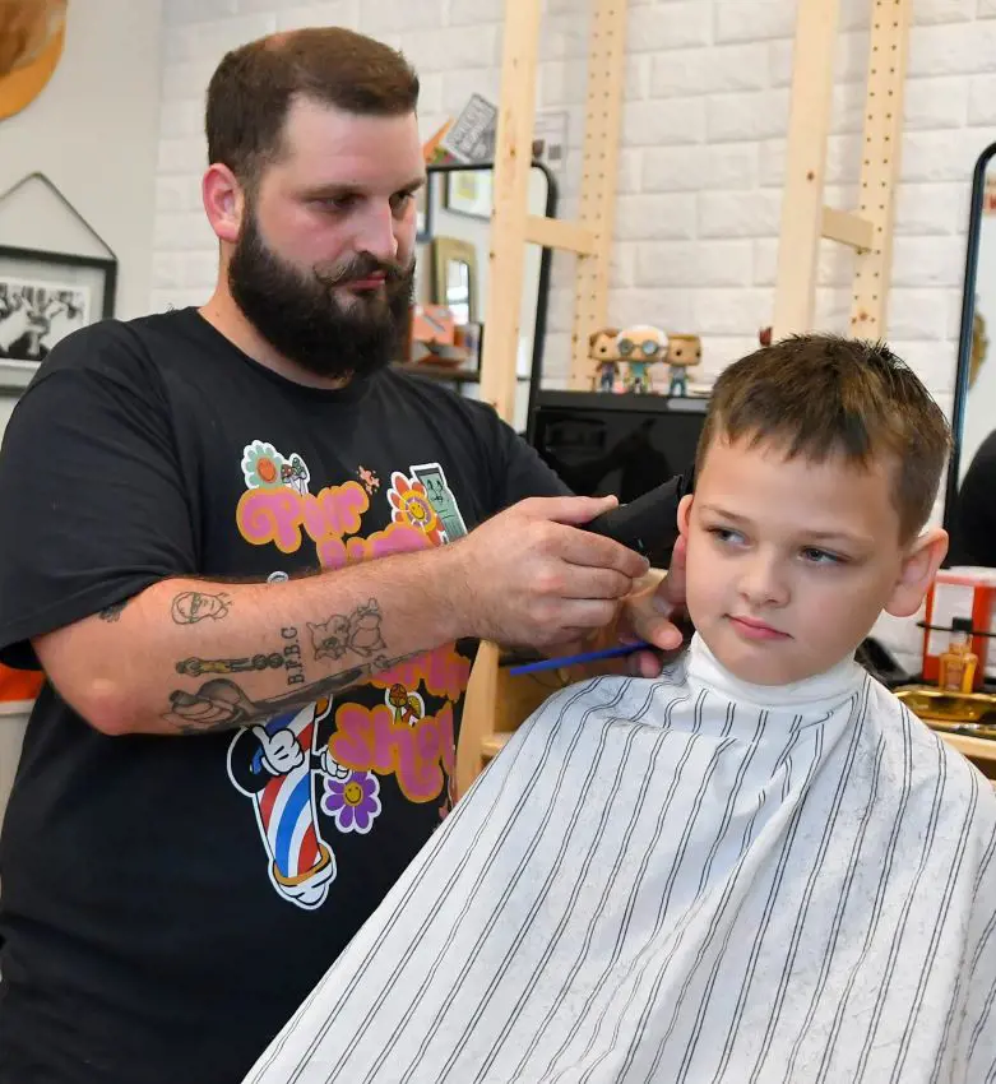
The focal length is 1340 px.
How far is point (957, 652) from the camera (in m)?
2.33
